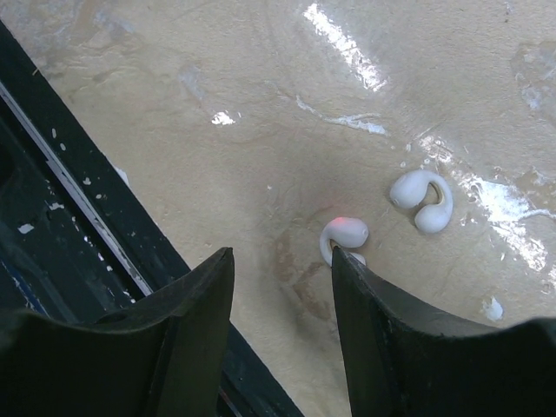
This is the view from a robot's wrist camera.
Q: Say whether the white earbud near (408, 191) is less than 14 cm from the pincer tips.
(A) Yes
(B) No
A: A
